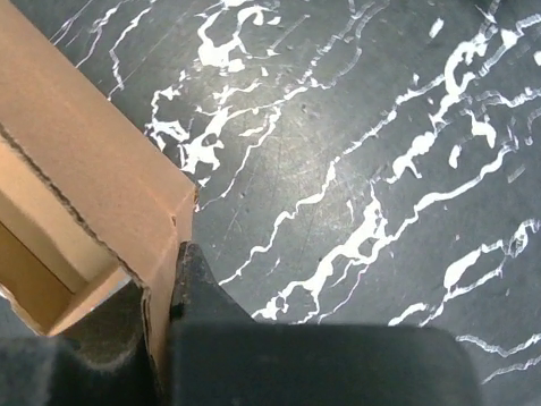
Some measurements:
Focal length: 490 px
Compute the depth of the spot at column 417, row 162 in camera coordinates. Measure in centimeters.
Approximately 28.2 cm.
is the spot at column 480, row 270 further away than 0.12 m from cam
Yes
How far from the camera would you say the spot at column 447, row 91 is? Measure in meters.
The spot at column 447, row 91 sits about 0.278 m away.
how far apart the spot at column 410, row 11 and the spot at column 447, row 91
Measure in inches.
1.8 in or so.
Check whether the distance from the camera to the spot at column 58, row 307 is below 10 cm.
No
